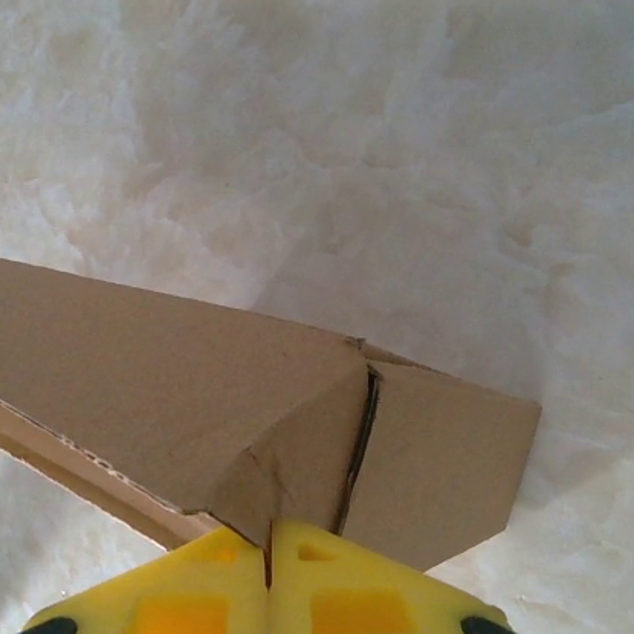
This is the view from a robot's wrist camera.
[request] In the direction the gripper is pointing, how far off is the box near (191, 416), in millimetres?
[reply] 10 millimetres
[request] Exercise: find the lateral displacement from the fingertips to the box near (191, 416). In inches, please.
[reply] 0.5 inches to the left
